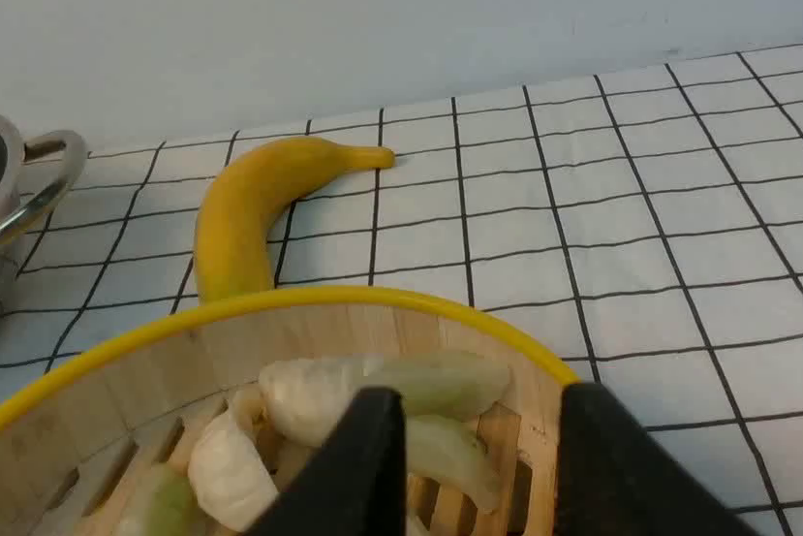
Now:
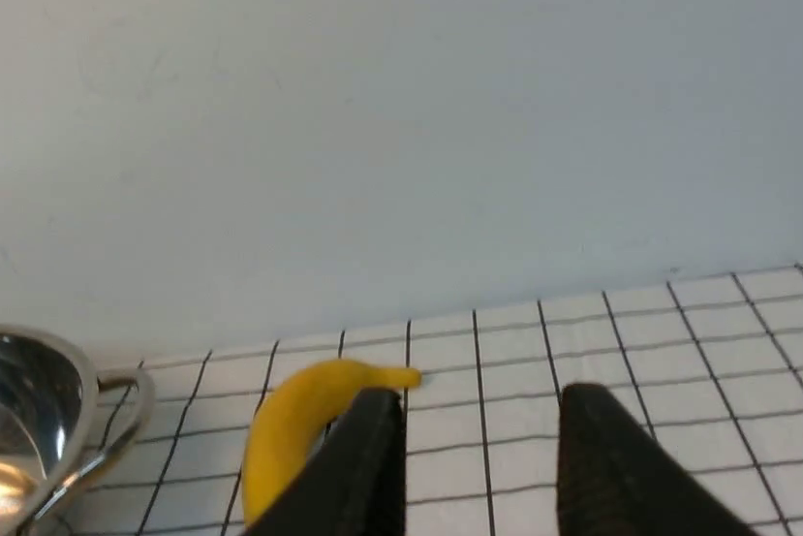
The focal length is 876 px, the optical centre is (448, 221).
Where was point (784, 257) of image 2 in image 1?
[794, 33]
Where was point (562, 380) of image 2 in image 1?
[549, 157]
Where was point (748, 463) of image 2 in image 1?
[754, 224]
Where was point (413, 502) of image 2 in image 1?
[384, 272]
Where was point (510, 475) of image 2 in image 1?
[491, 243]
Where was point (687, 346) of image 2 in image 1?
[686, 120]
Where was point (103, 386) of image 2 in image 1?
[31, 151]
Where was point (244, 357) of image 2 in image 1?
[201, 144]
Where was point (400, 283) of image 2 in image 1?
[371, 65]
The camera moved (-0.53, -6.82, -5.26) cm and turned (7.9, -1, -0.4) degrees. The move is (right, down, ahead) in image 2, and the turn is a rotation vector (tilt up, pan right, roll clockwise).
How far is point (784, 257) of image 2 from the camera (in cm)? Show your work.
Match in image 1: (794, 33)
Lens distortion: small
Corrected for the turn = (794, 33) rotated by (-7.9, 1, 0.4) degrees = (806, 158)
Disparity in y = 158 - 257 = -99 px
Pixels from centre = 158 - 221 = -63 px
Depth = (focal length · move down - pixels from centre · move ahead) / disparity = (876 · (-6.82) - (-63) · (-5.26)) / (-99) = (-5974.32 - 331.38) / (-99) = -6305.7 / (-99) = 63.7 cm
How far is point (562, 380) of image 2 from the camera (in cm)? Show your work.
Match in image 1: (549, 157)
Lens distortion: small
Corrected for the turn = (549, 157) rotated by (-7.9, 1, 0.4) degrees = (565, 279)
Disparity in y = 279 - 380 = -101 px
Pixels from centre = 279 - 221 = 58 px
Depth = (focal length · move down - pixels from centre · move ahead) / disparity = (876 · (-6.82) - 58 · (-5.26)) / (-101) = (-5974.32 - (-305.08)) / (-101) = -5669.24 / (-101) = 56.1 cm
